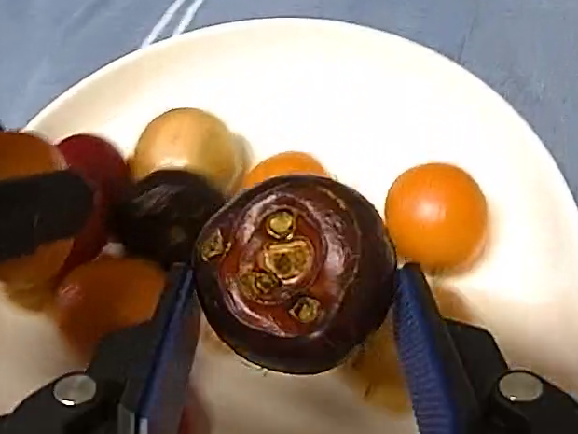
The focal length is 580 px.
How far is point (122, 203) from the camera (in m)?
0.201
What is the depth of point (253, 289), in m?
0.109
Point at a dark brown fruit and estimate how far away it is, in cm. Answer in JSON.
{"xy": [295, 268], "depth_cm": 10.9}
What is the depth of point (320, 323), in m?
0.105
